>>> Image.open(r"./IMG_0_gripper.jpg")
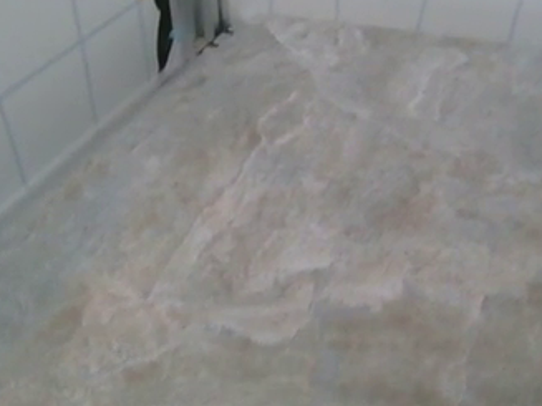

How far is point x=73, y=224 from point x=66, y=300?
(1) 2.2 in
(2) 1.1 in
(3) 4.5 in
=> (1)
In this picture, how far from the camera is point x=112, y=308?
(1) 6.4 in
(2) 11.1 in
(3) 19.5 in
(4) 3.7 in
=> (2)
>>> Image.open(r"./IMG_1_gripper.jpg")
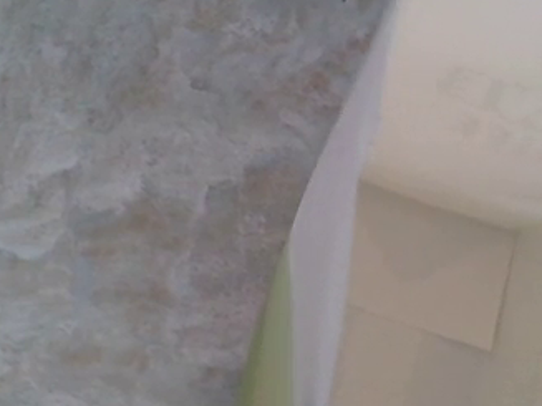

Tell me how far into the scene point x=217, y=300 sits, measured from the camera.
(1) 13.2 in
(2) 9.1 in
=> (1)
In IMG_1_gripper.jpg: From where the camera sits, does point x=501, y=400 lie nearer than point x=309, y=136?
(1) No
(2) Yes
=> (2)
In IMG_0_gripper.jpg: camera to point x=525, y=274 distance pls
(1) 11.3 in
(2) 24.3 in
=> (1)
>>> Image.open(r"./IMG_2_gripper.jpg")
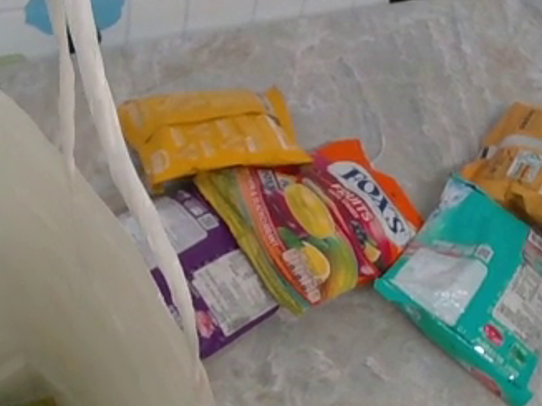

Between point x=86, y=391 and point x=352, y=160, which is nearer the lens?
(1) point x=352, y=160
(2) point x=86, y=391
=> (2)
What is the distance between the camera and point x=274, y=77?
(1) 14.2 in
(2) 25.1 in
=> (2)
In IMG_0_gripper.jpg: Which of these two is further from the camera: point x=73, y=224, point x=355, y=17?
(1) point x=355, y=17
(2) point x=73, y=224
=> (1)
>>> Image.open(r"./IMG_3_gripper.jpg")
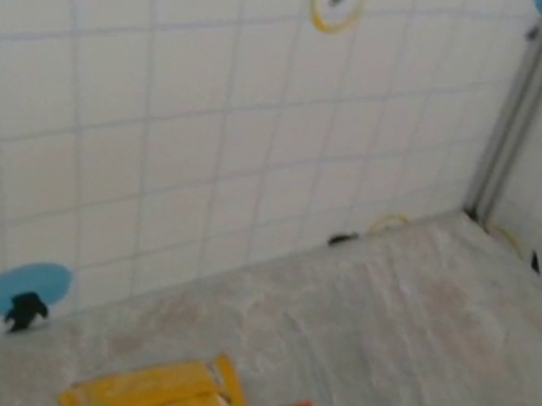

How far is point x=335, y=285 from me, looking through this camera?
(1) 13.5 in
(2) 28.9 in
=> (2)
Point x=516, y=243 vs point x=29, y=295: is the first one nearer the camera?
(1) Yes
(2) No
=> (2)
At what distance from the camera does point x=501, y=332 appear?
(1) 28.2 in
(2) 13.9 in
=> (1)
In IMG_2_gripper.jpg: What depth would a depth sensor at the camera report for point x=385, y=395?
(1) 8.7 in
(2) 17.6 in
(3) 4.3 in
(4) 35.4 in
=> (2)
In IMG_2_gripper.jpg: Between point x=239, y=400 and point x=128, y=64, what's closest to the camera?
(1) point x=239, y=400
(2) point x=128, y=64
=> (1)
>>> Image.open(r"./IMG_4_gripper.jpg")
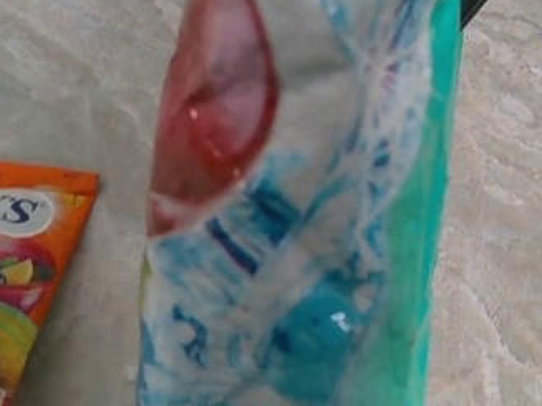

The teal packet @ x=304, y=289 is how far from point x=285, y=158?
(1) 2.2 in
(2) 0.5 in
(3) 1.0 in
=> (2)
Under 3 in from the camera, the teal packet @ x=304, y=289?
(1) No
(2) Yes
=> (2)
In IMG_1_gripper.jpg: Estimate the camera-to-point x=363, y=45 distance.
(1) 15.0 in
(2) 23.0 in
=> (1)
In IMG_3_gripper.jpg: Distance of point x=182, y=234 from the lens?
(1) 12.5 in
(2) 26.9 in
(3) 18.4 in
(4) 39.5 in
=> (2)
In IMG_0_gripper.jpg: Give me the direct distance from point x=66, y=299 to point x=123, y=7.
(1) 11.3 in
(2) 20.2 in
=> (1)
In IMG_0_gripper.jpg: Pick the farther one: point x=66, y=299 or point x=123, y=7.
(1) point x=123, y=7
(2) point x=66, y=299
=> (1)
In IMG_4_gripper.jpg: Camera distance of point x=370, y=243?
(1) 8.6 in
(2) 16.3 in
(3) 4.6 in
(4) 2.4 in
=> (4)
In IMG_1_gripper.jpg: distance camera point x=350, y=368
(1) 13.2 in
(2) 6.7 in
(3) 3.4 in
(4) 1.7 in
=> (1)
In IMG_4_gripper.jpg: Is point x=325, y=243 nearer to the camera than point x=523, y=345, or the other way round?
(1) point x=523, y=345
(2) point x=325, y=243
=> (2)
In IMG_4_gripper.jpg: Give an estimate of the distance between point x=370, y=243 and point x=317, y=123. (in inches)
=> 0.5 in
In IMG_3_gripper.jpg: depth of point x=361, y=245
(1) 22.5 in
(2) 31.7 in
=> (2)
